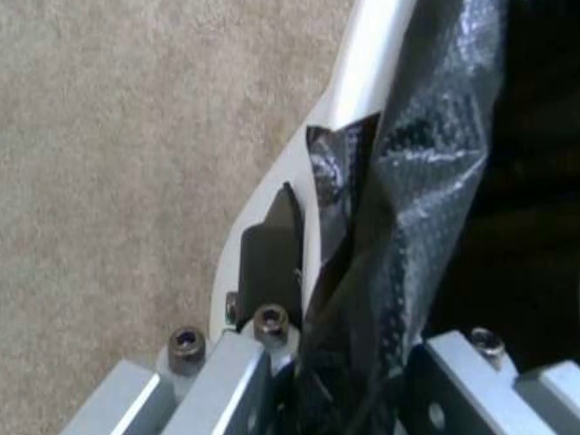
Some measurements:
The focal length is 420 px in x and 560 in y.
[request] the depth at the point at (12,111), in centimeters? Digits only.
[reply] 31.4
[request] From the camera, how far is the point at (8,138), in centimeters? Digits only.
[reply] 31.1
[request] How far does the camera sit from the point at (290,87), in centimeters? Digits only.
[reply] 51.4
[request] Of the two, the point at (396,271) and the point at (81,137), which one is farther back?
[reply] point at (81,137)
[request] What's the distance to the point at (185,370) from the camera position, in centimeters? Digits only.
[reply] 8.9
